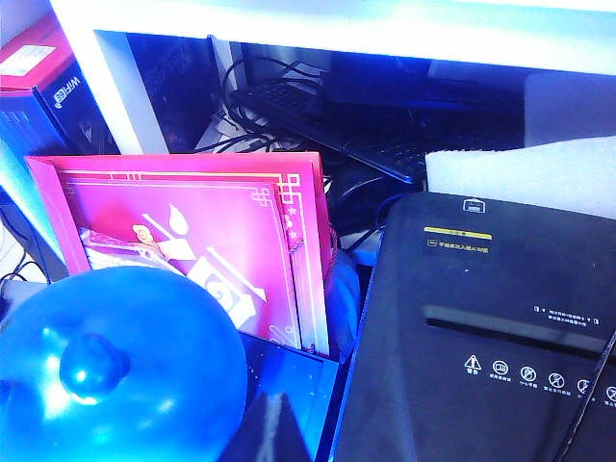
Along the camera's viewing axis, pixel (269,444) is 3 inches out.
